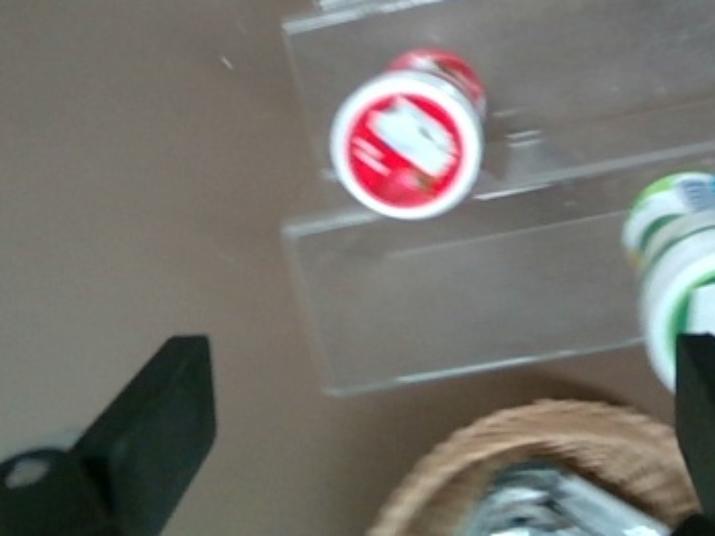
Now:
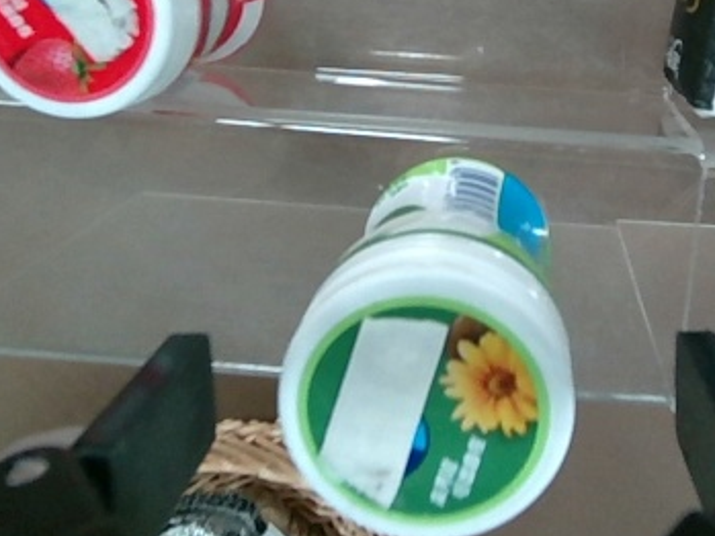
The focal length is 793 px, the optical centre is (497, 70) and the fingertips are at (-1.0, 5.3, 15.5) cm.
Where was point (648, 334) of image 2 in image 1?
out of view
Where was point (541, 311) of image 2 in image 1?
out of view
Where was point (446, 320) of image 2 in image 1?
out of view
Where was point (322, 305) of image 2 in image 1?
[664, 290]
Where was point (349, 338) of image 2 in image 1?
[685, 303]
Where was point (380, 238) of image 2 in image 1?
[673, 241]
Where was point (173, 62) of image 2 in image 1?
[479, 163]
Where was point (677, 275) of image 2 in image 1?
out of view
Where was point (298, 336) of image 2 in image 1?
[652, 310]
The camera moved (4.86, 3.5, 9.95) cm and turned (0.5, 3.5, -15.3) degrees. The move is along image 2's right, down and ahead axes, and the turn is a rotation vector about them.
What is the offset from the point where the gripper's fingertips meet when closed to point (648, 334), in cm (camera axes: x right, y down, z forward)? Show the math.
Same point in image 1: out of view, so can't triangulate
Depth ≈ 23.1 cm
Right of the camera = (x - centre x) · depth / focal length = (648 - 497) · 23.1 / 793 = 4.4 cm
Down from the camera = (y - centre y) · depth / focal length = (334 - 70) · 23.1 / 793 = 7.7 cm
From the fingertips = (right, down, depth) - fingertips = (4.4, 7.7, 23.1) - (-1.0, 5.3, 15.5) = (5.4, 2.4, 7.6) cm
Between the fingers? no
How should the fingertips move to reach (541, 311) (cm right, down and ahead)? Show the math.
Same point in image 1: out of view, so can't triangulate
Depth ≈ 14.4 cm
Right of the camera = (x - centre x) · depth / focal length = (541 - 497) · 14.4 / 793 = 0.8 cm
Down from the camera = (y - centre y) · depth / focal length = (311 - 70) · 14.4 / 793 = 4.4 cm
From the fingertips = (right, down, depth) - fingertips = (0.8, 4.4, 14.4) - (-1.0, 5.3, 15.5) = (1.8, -0.9, -1.1) cm
Between the fingers? maybe
